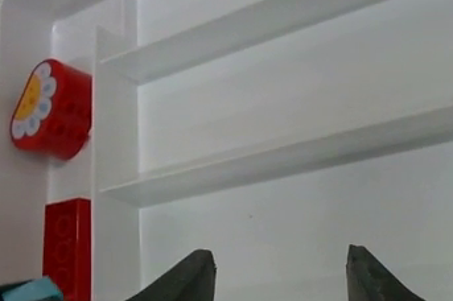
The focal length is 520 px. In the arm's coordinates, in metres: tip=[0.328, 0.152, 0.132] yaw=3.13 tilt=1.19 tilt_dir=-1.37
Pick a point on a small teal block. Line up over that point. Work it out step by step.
Small teal block: at (41, 288)
Where the gripper would land: (398, 285)
Error right in the picture: about -0.128 m
Error up in the picture: about 0.000 m
Picture right, in the arm's axes = (cos(yaw), sin(yaw)) = (cos(3.13), sin(3.13)) = (-1.000, 0.012)
Picture up, in the arm's axes = (-sin(yaw), cos(yaw)) = (-0.012, -1.000)
Move = error right * picture right + error up * picture up = -0.128 * (-1.000, 0.012) + 0.000 * (-0.012, -1.000) = (0.128, -0.002) m
Target = tip + move = (0.328, 0.152) + (0.128, -0.002) = (0.456, 0.150) m
Distance to move = sqrt(0.128^2 + (-0.002)^2) = 0.128 m
Lined up before moving (within 0.02 m)? 0.128 >= 0.02, so no
